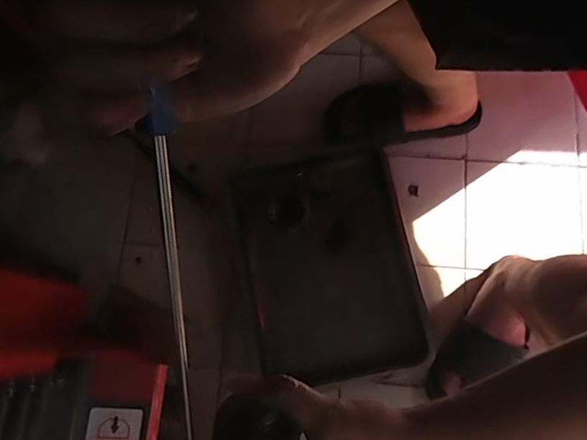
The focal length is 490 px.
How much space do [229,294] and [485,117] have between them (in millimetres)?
568

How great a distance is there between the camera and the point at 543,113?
0.899 m

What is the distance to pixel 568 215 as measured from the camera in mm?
867

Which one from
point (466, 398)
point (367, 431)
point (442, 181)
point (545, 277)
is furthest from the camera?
point (442, 181)

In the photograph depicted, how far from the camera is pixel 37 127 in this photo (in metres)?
0.885

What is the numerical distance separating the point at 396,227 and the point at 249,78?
2.222 feet

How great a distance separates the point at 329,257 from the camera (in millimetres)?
867

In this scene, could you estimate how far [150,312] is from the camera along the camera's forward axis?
32.85 inches

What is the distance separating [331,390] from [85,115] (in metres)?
0.611

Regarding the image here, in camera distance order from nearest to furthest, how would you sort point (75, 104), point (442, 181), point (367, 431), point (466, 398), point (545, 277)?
1. point (367, 431)
2. point (466, 398)
3. point (545, 277)
4. point (75, 104)
5. point (442, 181)

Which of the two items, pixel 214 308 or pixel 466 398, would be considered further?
pixel 214 308

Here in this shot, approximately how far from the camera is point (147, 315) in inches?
32.67

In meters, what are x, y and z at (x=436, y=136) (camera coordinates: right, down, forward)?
(0.261, -0.153, 0.890)

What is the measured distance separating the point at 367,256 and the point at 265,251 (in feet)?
0.597

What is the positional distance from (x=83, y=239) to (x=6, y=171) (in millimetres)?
175

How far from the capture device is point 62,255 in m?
0.809

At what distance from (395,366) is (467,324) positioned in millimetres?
141

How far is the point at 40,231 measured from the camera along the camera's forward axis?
0.822 m

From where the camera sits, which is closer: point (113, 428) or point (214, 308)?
point (113, 428)

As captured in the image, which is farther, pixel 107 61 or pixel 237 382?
pixel 107 61

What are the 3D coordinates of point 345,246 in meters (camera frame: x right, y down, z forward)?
(0.093, 0.047, 0.869)

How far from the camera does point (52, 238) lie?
32.54 inches

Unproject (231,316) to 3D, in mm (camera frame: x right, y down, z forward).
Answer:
(-107, 166, 835)
